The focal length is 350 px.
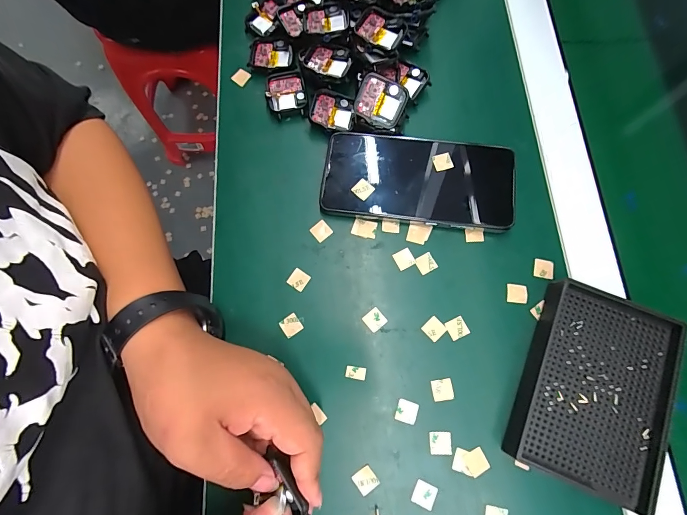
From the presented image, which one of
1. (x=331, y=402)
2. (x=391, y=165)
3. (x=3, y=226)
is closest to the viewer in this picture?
(x=3, y=226)

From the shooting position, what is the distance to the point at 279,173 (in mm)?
326

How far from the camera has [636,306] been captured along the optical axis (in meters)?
0.260

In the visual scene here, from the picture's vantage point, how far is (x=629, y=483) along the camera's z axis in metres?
0.236

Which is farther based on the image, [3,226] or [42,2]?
[42,2]

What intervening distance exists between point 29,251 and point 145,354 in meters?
0.083

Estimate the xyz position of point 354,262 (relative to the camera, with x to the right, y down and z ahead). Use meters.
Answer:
(0.009, 0.005, 0.296)

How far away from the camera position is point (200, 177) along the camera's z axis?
110.7cm

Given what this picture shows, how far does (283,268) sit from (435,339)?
0.452 ft

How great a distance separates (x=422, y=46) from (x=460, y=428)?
0.352 meters

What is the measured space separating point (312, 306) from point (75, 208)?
7.36 inches

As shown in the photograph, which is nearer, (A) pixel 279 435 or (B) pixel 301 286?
(A) pixel 279 435

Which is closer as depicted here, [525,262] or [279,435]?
[279,435]

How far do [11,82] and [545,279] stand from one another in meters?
0.407

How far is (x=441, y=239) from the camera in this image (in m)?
0.299

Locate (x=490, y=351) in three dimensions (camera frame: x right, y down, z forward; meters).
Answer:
(0.116, 0.075, 0.274)

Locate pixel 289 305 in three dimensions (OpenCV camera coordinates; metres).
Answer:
(-0.045, 0.040, 0.289)

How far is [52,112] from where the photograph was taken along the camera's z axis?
0.255 meters

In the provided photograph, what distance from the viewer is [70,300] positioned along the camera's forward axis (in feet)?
0.656

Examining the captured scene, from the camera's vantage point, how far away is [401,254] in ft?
0.967

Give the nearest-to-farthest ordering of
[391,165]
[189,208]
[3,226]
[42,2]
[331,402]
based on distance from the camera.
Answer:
1. [3,226]
2. [331,402]
3. [391,165]
4. [42,2]
5. [189,208]

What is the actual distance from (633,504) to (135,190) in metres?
0.429

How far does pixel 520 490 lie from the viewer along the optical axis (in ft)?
0.810
